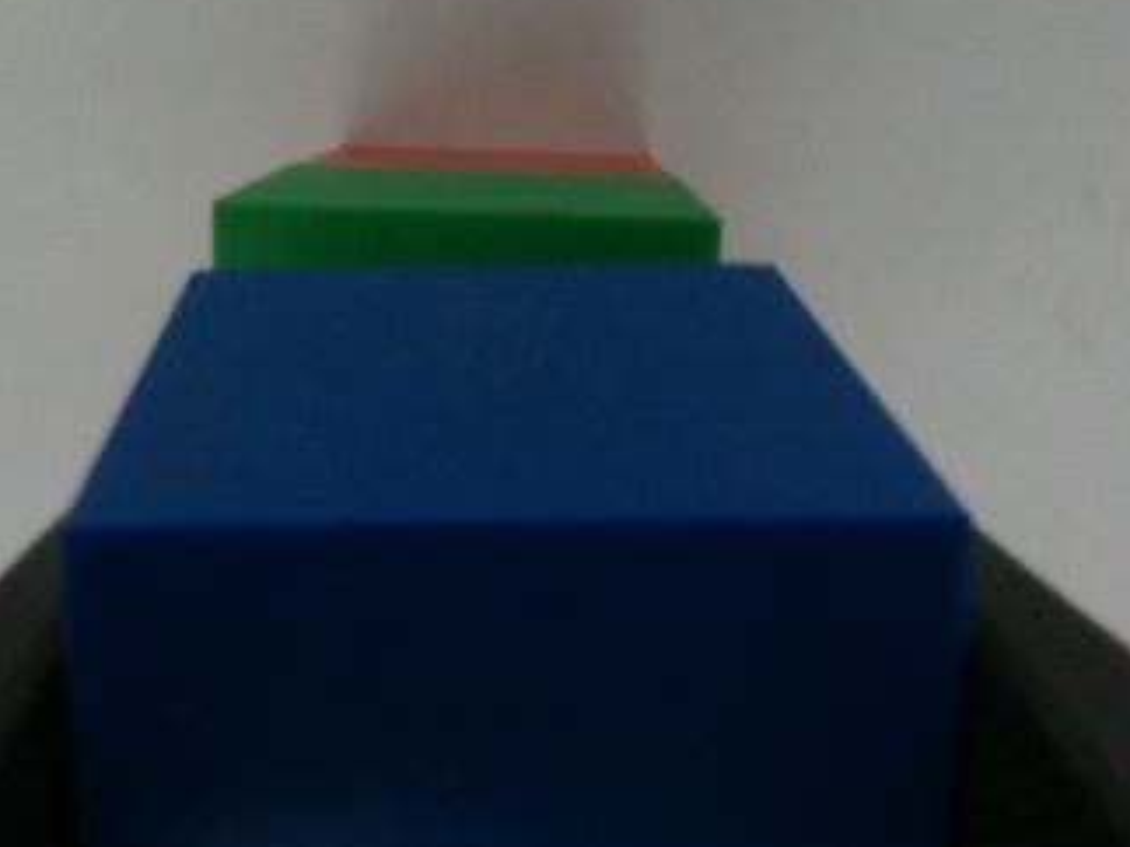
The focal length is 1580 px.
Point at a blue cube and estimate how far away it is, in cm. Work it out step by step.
Location: (512, 530)
Edge pixels: (64, 568), (970, 568)
Size in pixels = 970 − 64 = 906 px
True size ≈ 5.6 cm
Depth = focal length × true size ÷ size in pixels = 1580 × 5.6 ÷ 906 = 9.8 cm
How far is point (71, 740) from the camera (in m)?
0.099
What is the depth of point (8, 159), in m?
0.248
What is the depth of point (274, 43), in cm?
24.4
